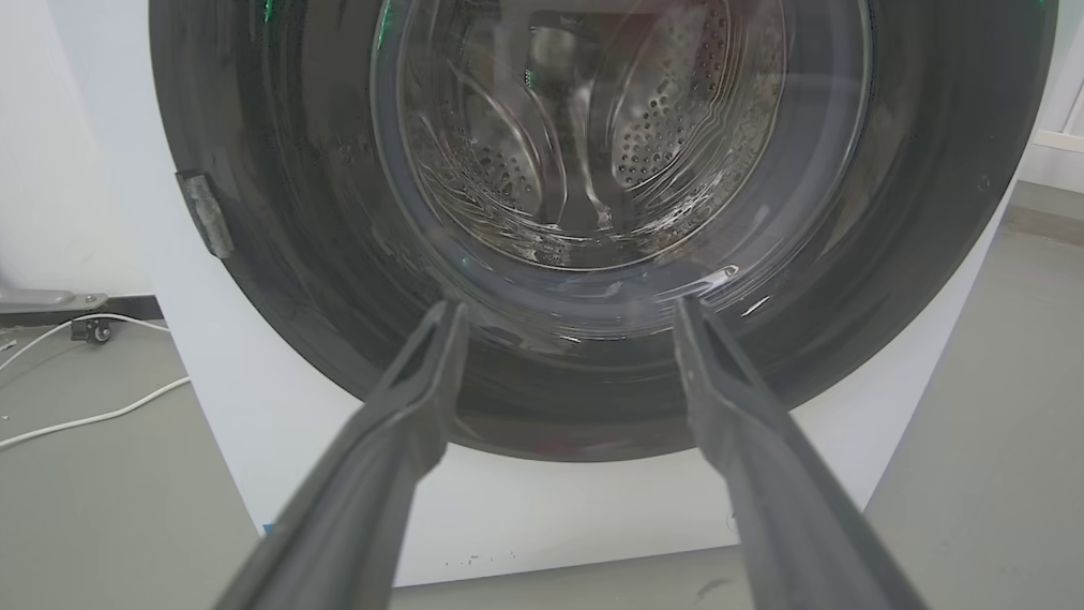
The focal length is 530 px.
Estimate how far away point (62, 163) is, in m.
0.81
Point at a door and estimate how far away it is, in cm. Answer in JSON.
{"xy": [254, 180], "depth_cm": 28.2}
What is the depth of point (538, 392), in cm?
38.5
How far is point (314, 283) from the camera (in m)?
0.32
